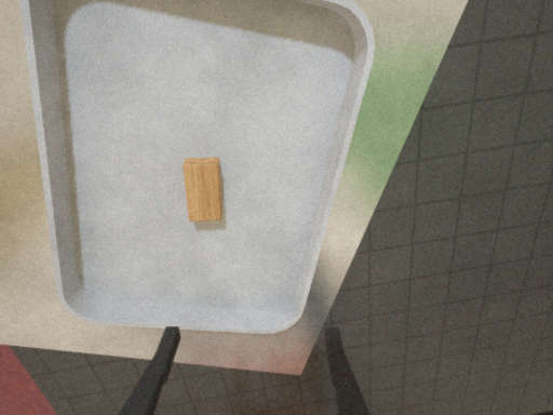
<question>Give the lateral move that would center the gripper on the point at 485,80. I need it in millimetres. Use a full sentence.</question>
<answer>Measured left/right from the fingertips, the point at 485,80 sits 186 millimetres to the right.</answer>
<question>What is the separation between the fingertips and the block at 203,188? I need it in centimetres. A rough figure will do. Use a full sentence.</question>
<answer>Right now, the block at 203,188 is 15 centimetres from the gripper tips.</answer>
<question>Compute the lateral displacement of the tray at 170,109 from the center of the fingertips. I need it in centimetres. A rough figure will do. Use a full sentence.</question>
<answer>Measured sideways from the fingers, the position of the tray at 170,109 is 7 centimetres to the left.</answer>
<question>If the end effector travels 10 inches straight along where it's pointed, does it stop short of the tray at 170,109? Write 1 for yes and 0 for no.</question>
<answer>0</answer>
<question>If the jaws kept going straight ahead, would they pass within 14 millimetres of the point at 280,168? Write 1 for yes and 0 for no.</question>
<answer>0</answer>
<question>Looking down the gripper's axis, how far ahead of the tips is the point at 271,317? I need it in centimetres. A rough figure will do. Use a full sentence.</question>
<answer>In the gripper's forward direction, the gap from the tips to the point at 271,317 measures 15 centimetres.</answer>
